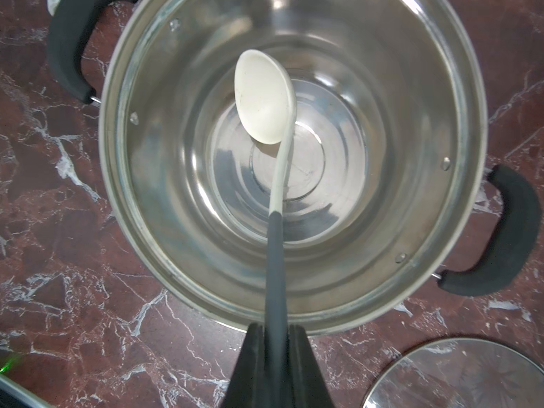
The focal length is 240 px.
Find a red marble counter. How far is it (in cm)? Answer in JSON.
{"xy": [20, 177], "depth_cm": 29.1}
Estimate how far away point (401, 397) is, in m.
0.274
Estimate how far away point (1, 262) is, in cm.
29.3
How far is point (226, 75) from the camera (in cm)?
24.9
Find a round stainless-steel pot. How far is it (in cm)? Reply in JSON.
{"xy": [167, 214], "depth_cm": 19.7}
